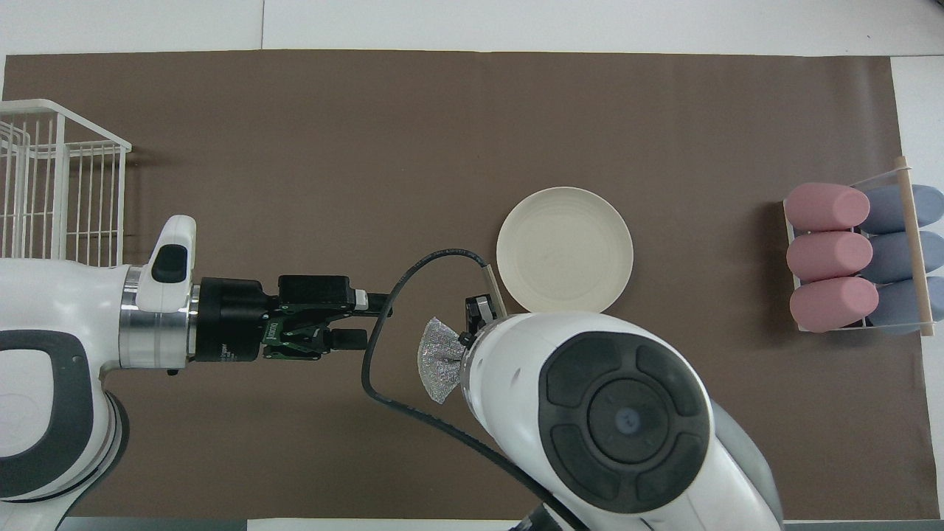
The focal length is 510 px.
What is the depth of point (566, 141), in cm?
88.3
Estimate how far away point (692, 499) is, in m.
0.20
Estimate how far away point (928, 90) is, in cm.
88.8
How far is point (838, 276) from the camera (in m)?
0.72
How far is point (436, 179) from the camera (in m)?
0.88
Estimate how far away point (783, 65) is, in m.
0.89
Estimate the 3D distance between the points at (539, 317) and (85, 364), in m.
0.34
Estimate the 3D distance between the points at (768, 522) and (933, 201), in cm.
72.1
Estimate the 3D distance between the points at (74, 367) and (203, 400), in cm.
50.9
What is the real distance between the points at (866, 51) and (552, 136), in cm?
58.3
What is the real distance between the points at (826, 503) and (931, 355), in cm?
30.8
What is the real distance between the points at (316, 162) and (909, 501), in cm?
112.4
